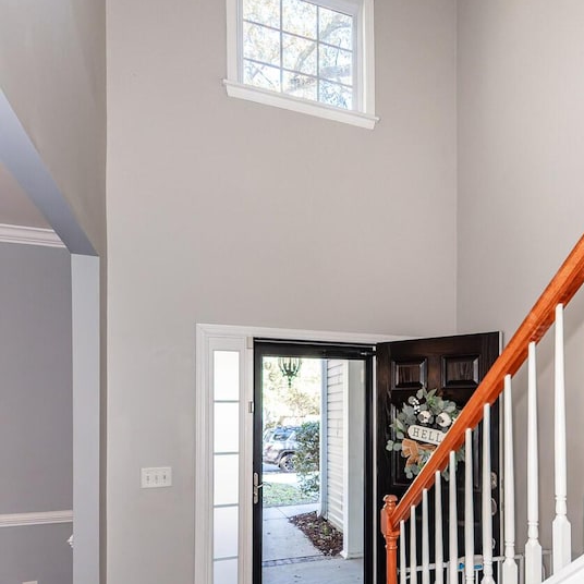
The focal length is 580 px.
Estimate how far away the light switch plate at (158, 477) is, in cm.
342.2
